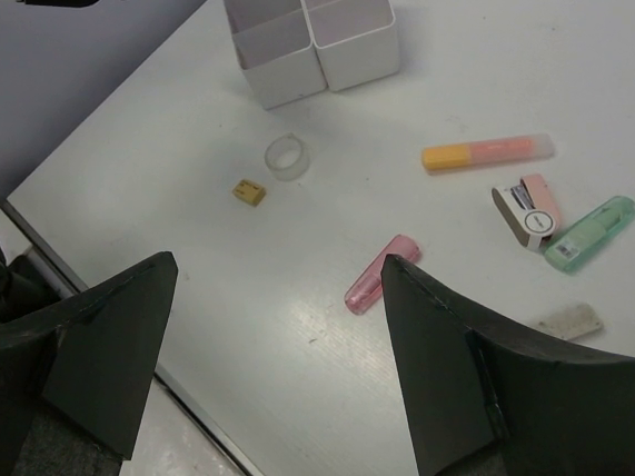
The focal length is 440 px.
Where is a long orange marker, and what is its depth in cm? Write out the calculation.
Position in the image: (487, 152)
Endpoints: (422, 161), (552, 144)
Apparent size = sqrt((552 - 422)**2 + (161 - 144)**2) = 131 px
Actual size ~ 12.0 cm
Depth = focal length * actual size / apparent size = 440 * 12.0 / 131 = 40.3 cm
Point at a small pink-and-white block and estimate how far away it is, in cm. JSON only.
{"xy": [524, 211], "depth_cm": 36.5}
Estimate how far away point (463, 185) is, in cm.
42.6
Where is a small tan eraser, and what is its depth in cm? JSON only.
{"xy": [249, 191], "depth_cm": 50.0}
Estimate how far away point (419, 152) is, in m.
0.463
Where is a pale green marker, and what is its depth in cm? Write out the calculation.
Position in the image: (589, 234)
Endpoints: (581, 220), (602, 244)
Apparent size = sqrt((602 - 581)**2 + (244 - 220)**2) = 32 px
Actual size ~ 2.4 cm
Depth = focal length * actual size / apparent size = 440 * 2.4 / 32 = 33.0 cm
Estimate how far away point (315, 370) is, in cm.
38.0
